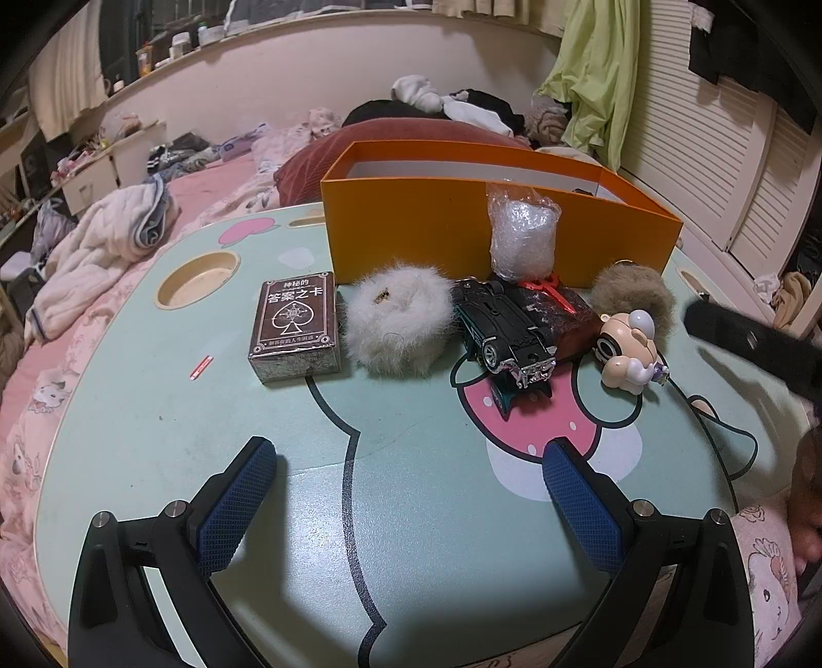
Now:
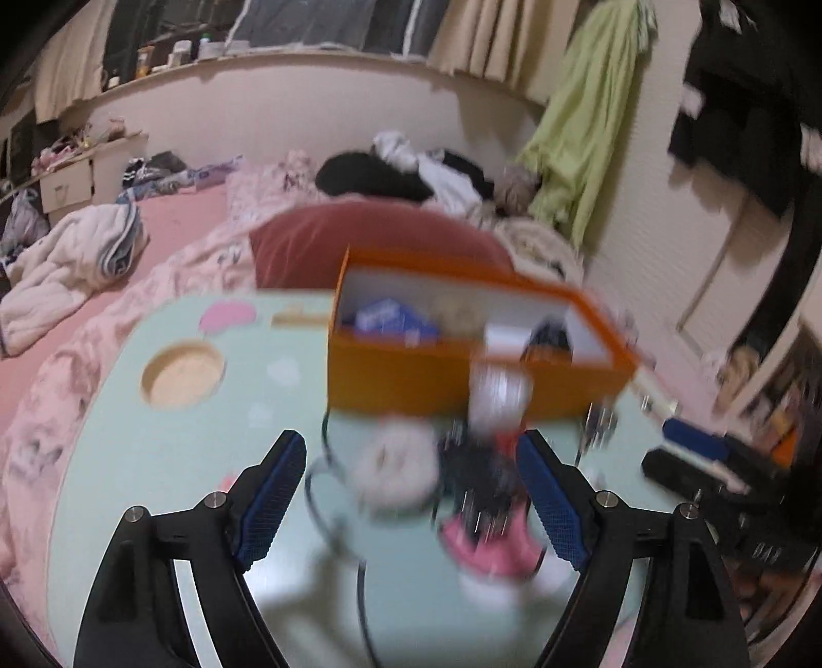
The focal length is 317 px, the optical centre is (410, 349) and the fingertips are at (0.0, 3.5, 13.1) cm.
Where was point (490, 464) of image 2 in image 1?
[518, 299]
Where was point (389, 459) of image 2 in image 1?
[393, 298]
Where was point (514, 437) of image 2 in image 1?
[546, 279]
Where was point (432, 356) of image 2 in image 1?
[441, 185]
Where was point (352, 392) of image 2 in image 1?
[356, 249]
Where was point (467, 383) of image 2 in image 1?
[487, 220]
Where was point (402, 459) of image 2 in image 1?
[408, 299]
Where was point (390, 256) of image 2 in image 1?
[403, 140]
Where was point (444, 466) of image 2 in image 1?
[461, 309]
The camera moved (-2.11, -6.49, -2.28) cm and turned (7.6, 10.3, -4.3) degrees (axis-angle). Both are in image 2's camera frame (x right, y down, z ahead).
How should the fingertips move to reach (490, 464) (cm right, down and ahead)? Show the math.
Match in image 1: (518, 299)
Lens distortion: too large to triangulate
Depth ≈ 16.9 cm
Right of the camera ≈ 4.6 cm
Down from the camera ≈ 6.6 cm
From the fingertips = (right, down, depth) - fingertips = (4.6, 6.6, 16.9) - (0.0, 3.5, 13.1) = (4.6, 3.1, 3.8) cm
Between the fingers? no
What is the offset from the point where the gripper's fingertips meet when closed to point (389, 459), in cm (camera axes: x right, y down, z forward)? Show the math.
Match in image 1: (393, 298)
Lens distortion: small
With the camera's turn undone = (393, 298) rotated by (-7.6, -10.3, 4.3) degrees = (338, 337)
Disparity in y = 337 - 459 = -122 px
Pixels from centre = 337 - 349 = -12 px
Depth = (focal length * move down - pixels from centre * move ahead) / disparity = (317 * (-6.49) - (-12) * (-2.28)) / (-122) = (-2057.33 - 27.36) / (-122) = -2084.69 / (-122) = 17.1 cm
Right of the camera ≈ -1.1 cm
Down from the camera ≈ 6.2 cm
From the fingertips = (right, down, depth) - fingertips = (-1.1, 6.2, 17.1) - (0.0, 3.5, 13.1) = (-1.1, 2.7, 4.0) cm
Between the fingers? no
